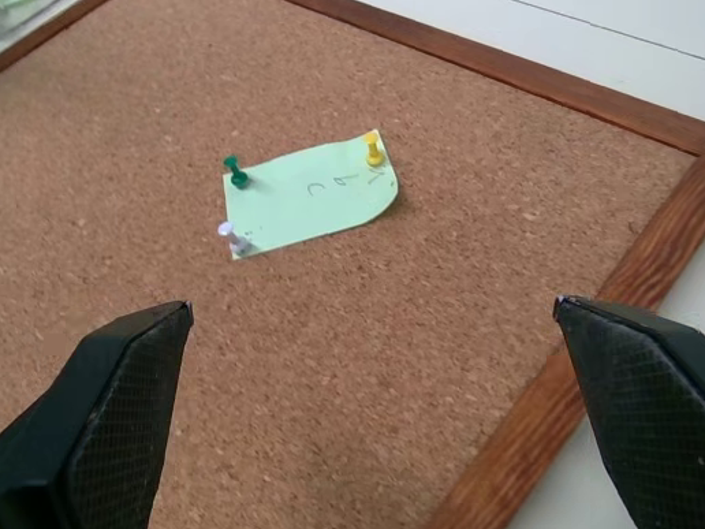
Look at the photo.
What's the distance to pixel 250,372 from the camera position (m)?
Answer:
The depth is 0.193 m.
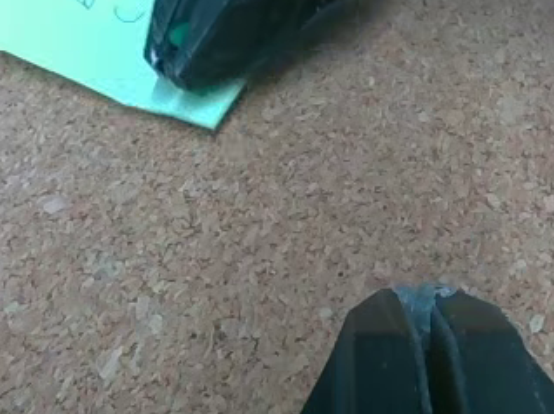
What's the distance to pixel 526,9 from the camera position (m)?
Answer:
The depth is 0.147 m.
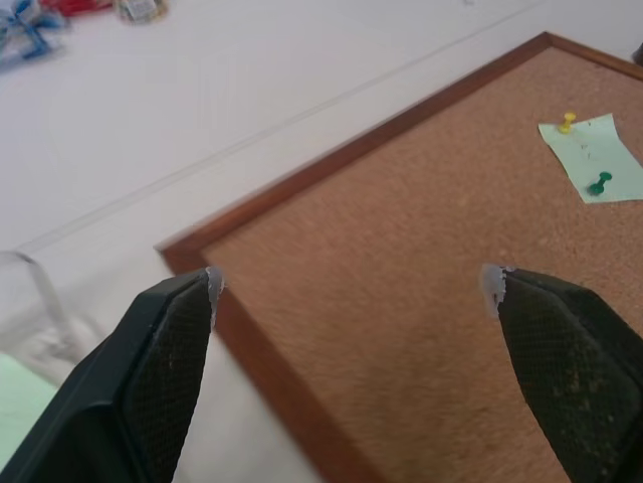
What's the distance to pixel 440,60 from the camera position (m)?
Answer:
The depth is 0.345 m.
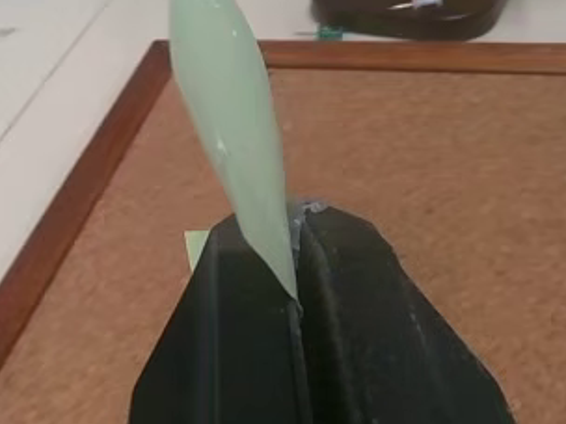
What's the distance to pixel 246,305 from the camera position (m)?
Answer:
The depth is 0.070 m.
